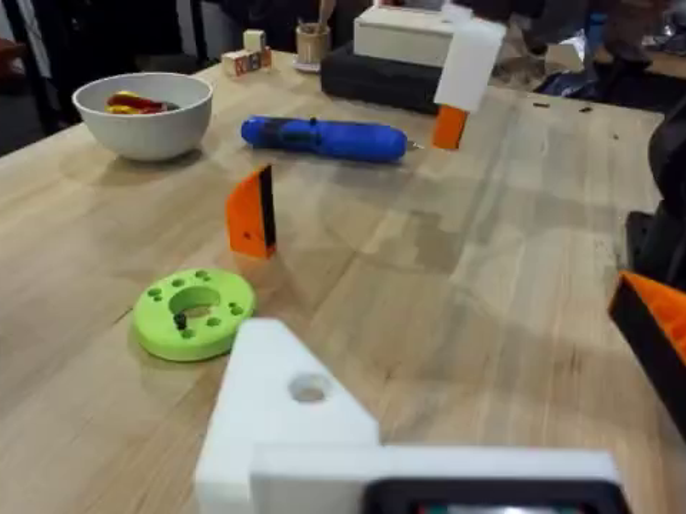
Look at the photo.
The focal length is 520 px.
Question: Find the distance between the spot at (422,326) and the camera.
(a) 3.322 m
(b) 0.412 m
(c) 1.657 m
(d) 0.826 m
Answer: b

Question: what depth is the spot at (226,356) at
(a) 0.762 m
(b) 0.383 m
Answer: b

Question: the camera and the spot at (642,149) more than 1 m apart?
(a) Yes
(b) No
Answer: b

